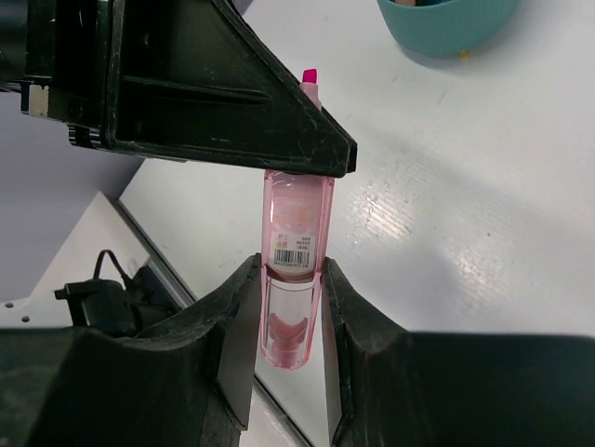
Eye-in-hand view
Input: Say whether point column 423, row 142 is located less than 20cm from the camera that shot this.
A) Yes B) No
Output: B
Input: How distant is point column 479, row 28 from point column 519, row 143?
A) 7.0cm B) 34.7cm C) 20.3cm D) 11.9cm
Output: D
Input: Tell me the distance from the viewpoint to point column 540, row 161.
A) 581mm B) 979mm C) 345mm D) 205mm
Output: C
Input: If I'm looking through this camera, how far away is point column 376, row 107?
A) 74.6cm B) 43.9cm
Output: B
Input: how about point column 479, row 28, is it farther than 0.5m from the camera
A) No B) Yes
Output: A
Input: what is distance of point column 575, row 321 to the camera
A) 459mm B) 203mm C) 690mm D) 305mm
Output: D
